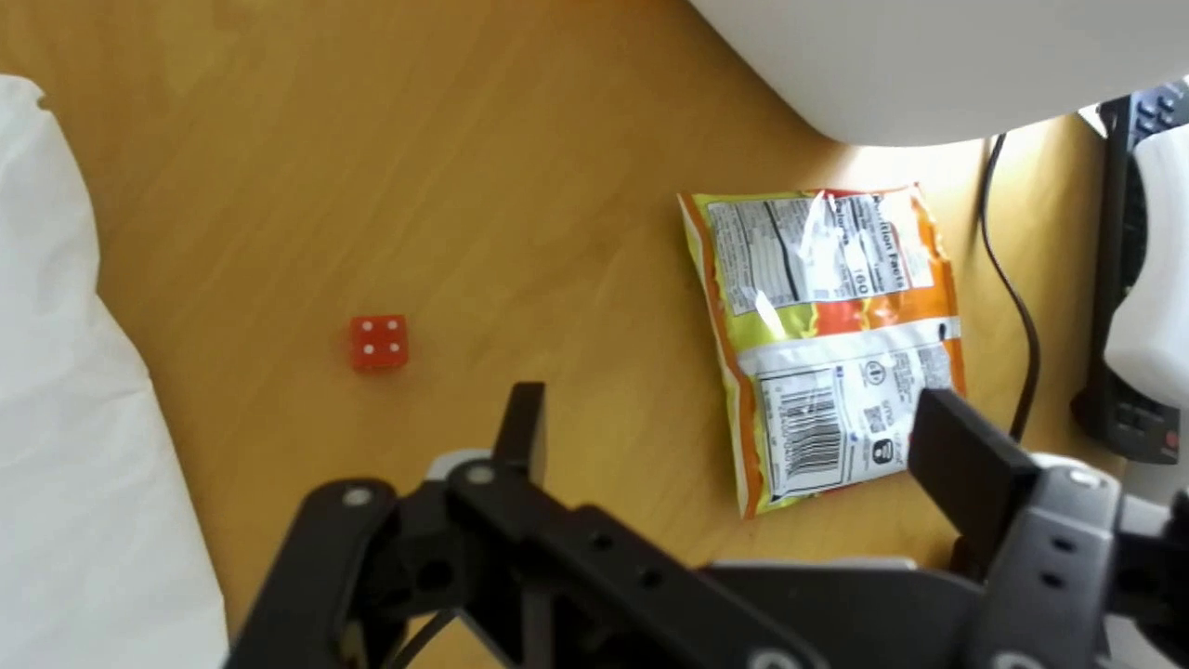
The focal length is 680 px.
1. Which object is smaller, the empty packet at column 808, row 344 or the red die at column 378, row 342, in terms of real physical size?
red die
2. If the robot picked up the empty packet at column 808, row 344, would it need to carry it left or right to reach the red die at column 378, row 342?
left
